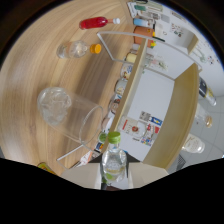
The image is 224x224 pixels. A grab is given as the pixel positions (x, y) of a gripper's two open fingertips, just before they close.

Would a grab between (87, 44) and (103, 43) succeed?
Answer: No

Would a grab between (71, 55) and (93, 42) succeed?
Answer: Yes

